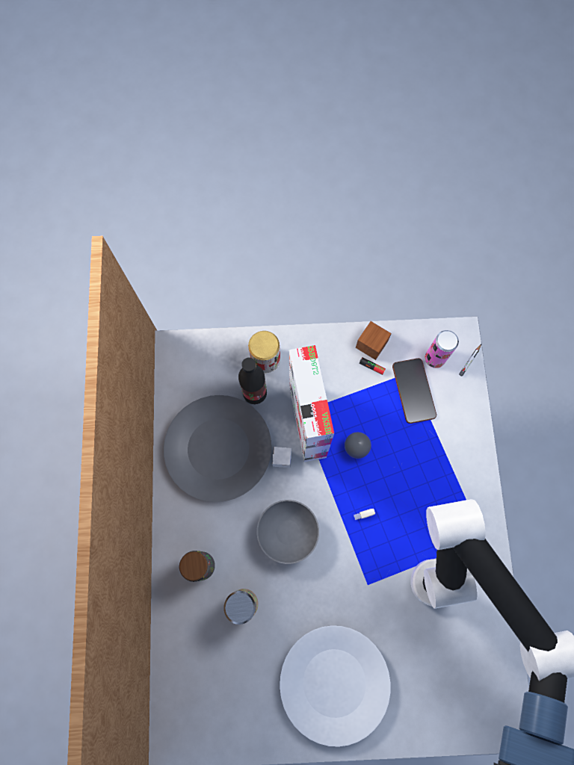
Q: Camera-to-point column 38, row 340 range, in centimetres? Round it. Answer in a sentence.
A: From where the picture was taken, point column 38, row 340 is about 237 cm away.
Q: The bowl located at column 288, row 531 is less than 100 cm from camera, true? Write 1 for yes and 0 for no.
A: 0
Q: What's the camera's distance to the plate located at column 217, row 448, in centimetres? Round it. Answer in a sentence.
A: From the look of it, the plate located at column 217, row 448 is 152 cm from the camera.
Q: Give me the depth of the box located at column 310, row 403. (Unit: centimetres) Round it. Answer in a sentence.
A: Measured from the camera, the box located at column 310, row 403 is 124 cm away.
Q: The bowl located at column 288, row 531 is how far from point column 190, row 455, in centimetres? Round it. Answer in a sentence.
A: A straight line from point column 190, row 455 to the bowl located at column 288, row 531 would be 30 cm long.
